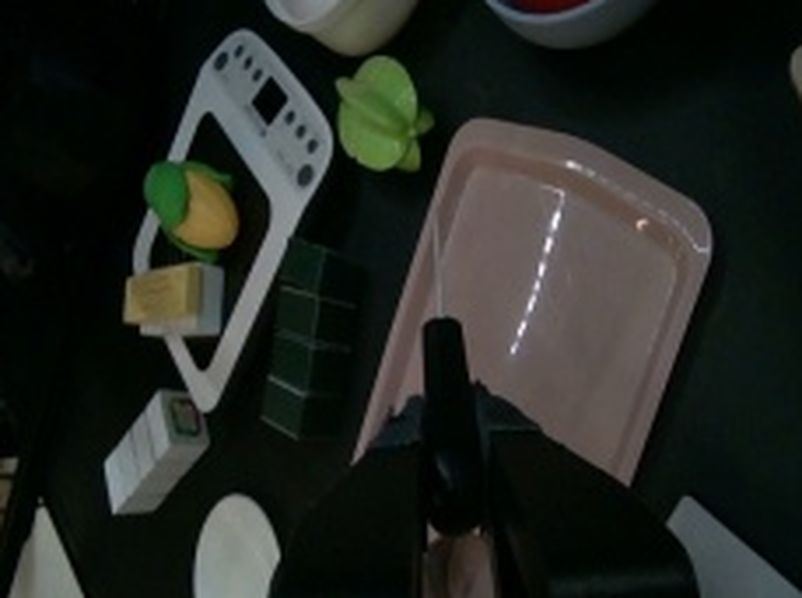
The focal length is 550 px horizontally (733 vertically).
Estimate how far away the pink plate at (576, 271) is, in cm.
30.8
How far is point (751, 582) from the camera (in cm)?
21.6
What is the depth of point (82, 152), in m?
0.494
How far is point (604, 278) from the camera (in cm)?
28.0
